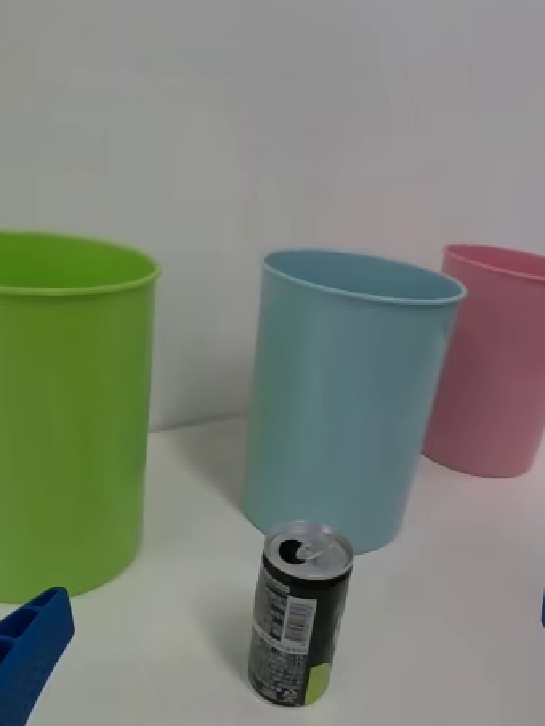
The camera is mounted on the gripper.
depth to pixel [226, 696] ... 14.4in
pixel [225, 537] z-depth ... 20.5in
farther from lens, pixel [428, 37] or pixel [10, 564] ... pixel [428, 37]
